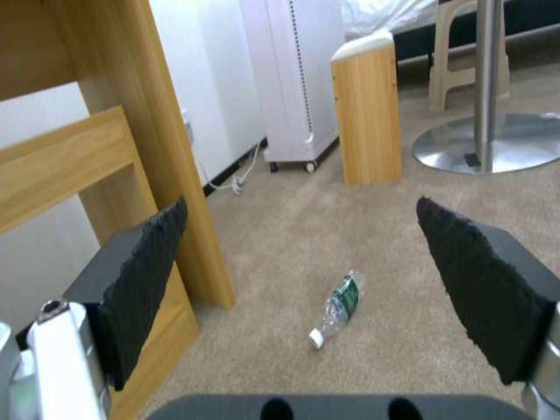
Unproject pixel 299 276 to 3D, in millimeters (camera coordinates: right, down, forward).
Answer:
(57, 150, 836)

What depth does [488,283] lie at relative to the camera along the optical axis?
0.277ft

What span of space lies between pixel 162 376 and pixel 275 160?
1004 millimetres

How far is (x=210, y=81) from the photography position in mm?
1607

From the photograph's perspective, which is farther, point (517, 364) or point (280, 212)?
point (280, 212)

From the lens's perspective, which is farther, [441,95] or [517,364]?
[441,95]

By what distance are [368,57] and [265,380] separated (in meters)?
0.874

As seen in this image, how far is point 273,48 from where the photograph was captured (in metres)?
1.254

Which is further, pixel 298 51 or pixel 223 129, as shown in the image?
pixel 223 129

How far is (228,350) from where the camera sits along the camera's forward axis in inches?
27.57

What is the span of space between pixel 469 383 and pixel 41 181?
0.789 metres

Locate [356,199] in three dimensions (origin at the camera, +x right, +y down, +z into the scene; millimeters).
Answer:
(294, -26, 1084)

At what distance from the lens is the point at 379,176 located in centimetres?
113.3

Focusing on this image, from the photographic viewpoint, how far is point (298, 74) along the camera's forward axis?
124.2 cm

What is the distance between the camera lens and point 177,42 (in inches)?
56.04

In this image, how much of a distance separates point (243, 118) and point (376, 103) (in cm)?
100.1

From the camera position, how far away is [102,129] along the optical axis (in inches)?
21.88
